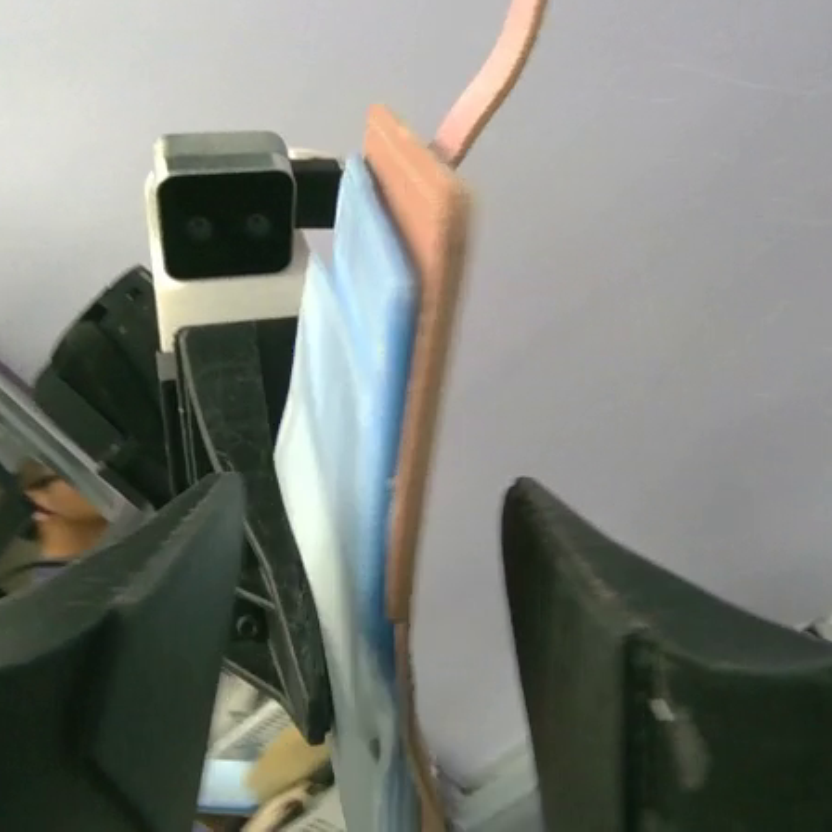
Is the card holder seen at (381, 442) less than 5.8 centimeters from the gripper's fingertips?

Yes.

